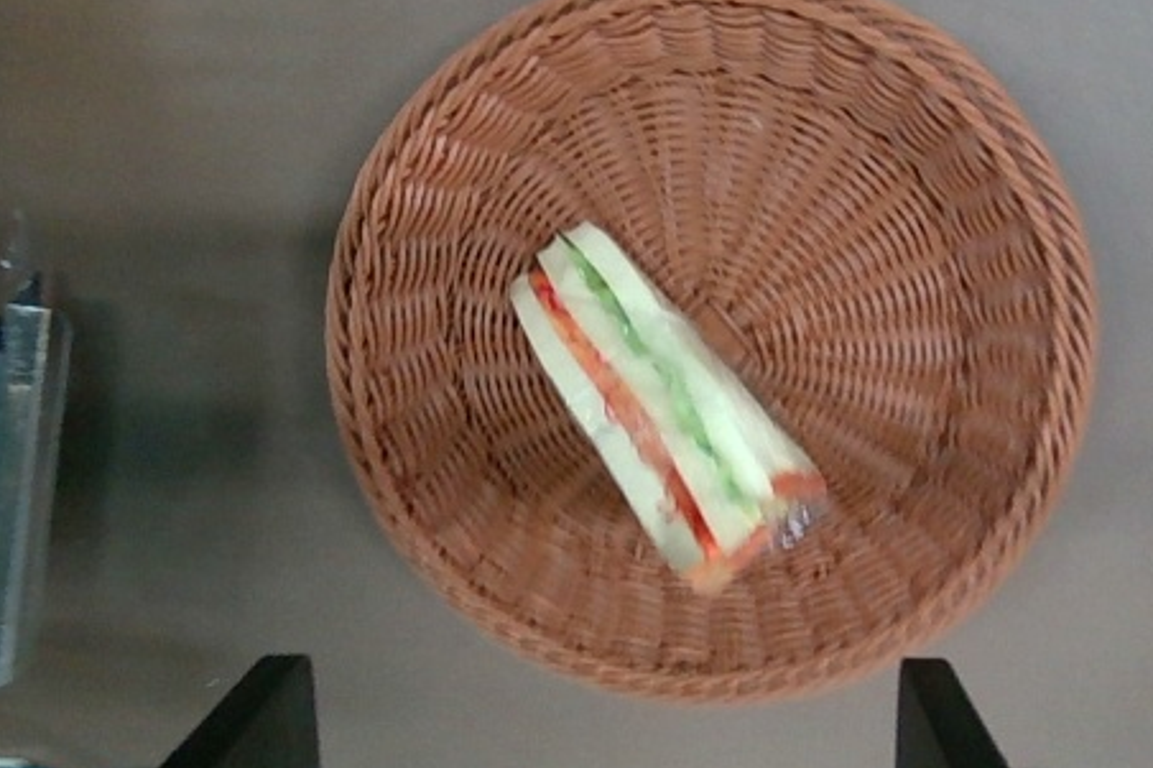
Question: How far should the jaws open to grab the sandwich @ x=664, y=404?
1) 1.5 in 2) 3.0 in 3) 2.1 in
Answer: 3

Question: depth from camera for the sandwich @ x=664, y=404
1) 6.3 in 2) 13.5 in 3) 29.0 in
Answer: 2

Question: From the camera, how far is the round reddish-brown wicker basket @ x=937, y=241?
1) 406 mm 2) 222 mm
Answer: 1

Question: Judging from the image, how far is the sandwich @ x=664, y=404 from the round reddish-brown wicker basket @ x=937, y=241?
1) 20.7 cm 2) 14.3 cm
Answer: 2

